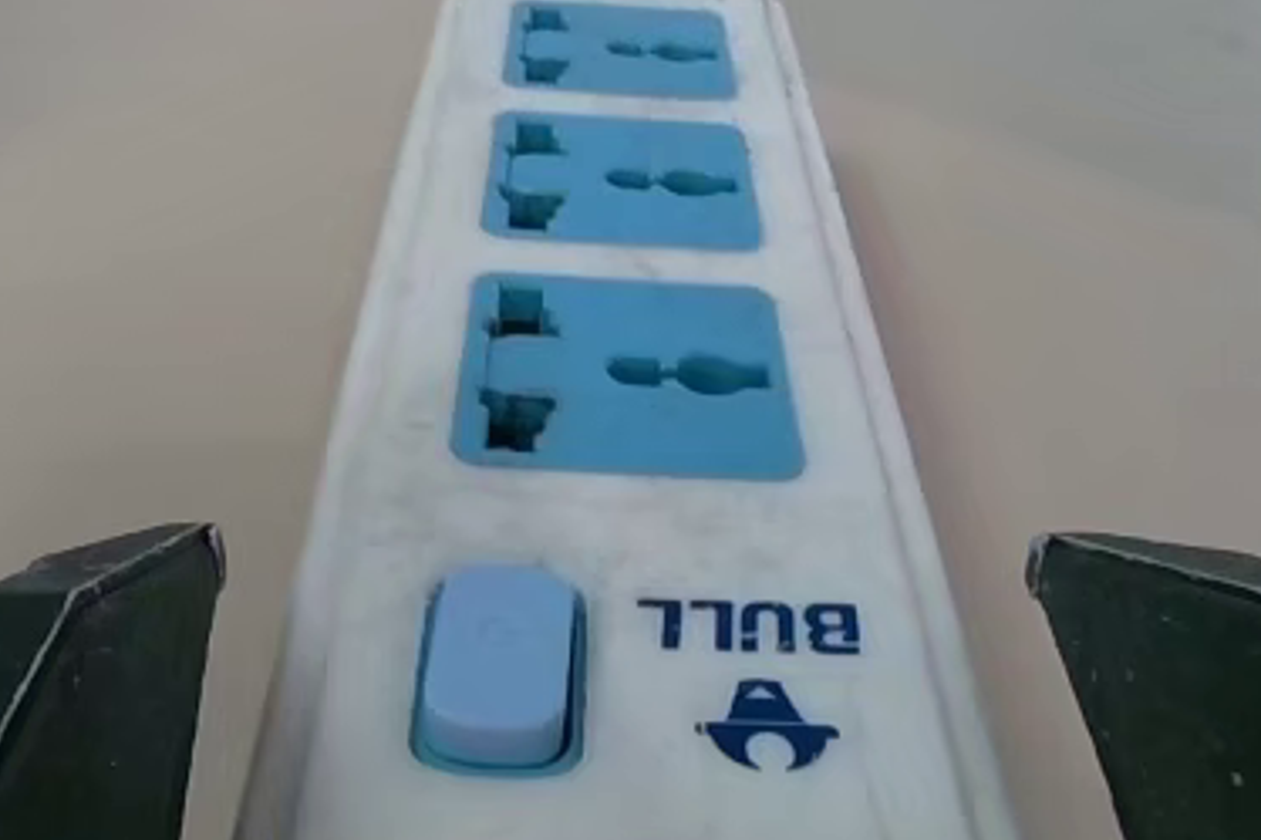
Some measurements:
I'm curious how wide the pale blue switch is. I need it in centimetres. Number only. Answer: 1.3
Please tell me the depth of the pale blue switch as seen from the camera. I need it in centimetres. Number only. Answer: 10.1
